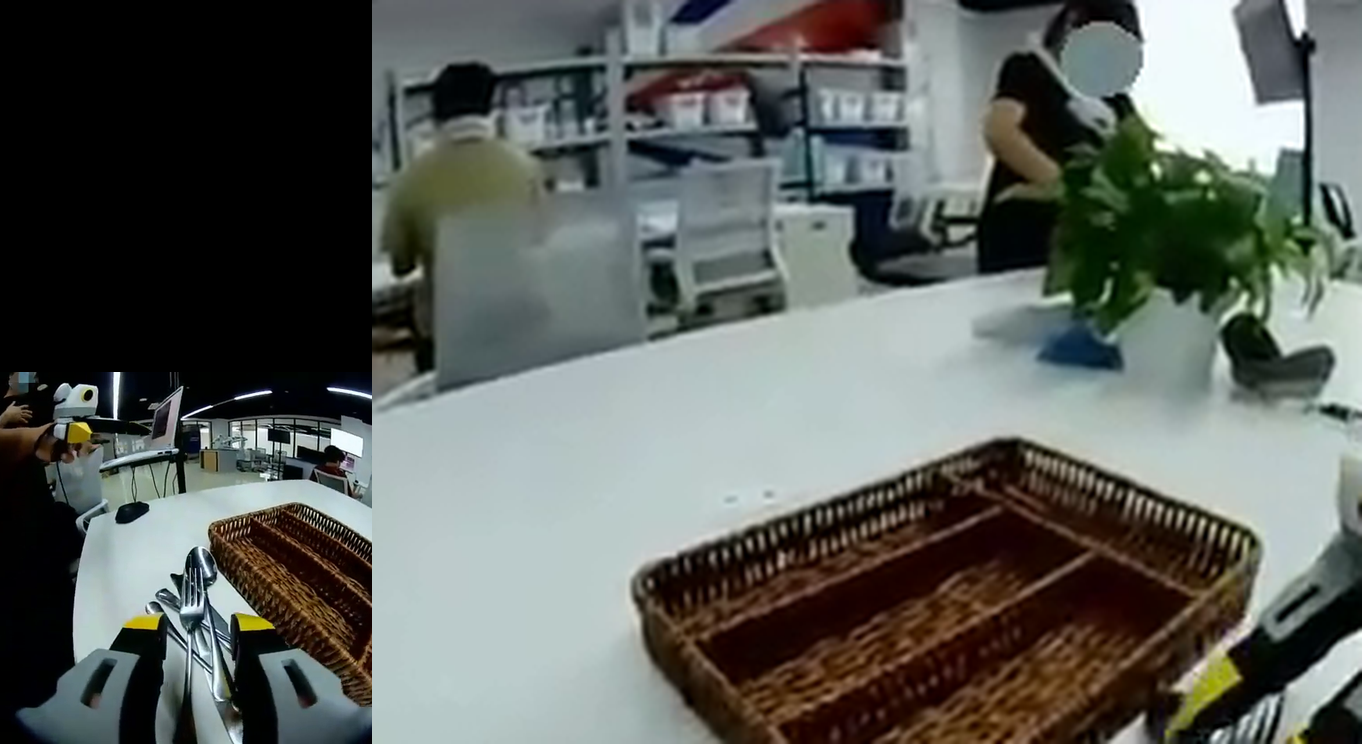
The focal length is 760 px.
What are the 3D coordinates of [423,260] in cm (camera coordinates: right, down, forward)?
(-140.8, -39.5, 211.2)

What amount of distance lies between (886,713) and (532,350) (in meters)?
1.33

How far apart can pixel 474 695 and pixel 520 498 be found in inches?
11.45

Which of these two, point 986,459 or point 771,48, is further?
point 771,48

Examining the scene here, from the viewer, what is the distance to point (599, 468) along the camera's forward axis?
2.331 ft

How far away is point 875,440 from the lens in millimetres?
774

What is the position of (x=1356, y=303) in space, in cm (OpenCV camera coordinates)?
(124.3, -20.7, 162.0)

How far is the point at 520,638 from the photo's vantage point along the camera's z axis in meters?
0.45

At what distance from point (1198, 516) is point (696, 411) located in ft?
1.88

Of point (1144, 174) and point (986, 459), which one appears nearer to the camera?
point (986, 459)

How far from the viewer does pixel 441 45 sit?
15.722 ft

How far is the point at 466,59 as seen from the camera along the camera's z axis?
4946 millimetres

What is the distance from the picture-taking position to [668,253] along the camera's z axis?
10.488 ft

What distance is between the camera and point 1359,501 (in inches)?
10.24

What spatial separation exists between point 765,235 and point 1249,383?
2.74 meters

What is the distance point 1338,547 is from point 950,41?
7244 millimetres

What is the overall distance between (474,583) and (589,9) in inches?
242.65

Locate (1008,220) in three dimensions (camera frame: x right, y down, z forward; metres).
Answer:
(0.362, -0.385, 1.874)

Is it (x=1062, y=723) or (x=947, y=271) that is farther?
(x=947, y=271)

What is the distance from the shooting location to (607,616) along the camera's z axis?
0.48 meters

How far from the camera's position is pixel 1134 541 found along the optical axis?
548mm

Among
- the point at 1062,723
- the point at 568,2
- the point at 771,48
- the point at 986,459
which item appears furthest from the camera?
the point at 771,48

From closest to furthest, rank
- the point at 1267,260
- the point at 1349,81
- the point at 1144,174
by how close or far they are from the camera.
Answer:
1. the point at 1267,260
2. the point at 1144,174
3. the point at 1349,81
